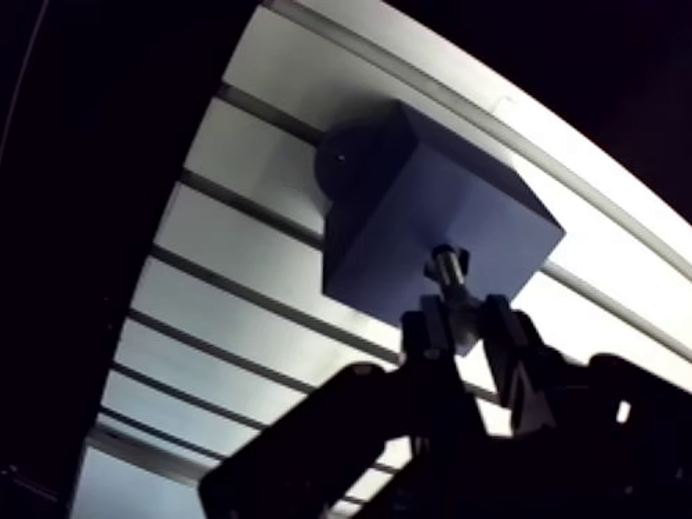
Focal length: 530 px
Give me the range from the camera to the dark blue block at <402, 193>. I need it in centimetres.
19.6
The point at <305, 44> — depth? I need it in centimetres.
23.3
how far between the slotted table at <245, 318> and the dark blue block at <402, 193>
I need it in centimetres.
15.2
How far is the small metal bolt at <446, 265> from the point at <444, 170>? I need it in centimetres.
3.5
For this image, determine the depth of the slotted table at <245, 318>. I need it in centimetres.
31.0
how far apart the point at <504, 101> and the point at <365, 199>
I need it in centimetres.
9.4
